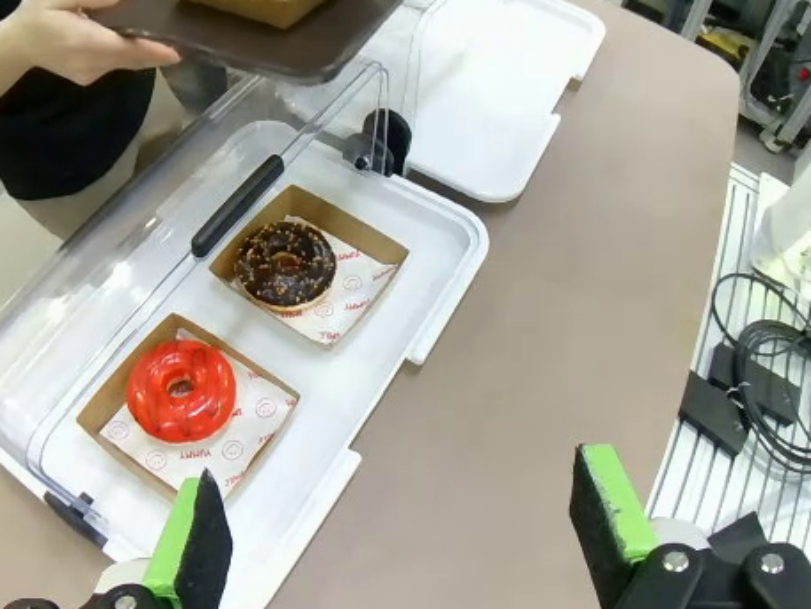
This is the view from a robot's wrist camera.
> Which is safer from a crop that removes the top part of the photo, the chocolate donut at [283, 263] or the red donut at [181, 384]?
The red donut.
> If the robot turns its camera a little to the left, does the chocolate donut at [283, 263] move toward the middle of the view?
Yes.
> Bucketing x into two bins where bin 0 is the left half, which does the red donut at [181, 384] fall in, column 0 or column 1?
Column 0.
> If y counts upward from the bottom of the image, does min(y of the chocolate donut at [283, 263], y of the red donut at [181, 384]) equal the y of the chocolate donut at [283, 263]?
No.
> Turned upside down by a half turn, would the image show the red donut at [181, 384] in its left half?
No.
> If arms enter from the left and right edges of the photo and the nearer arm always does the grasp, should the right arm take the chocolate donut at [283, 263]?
No.
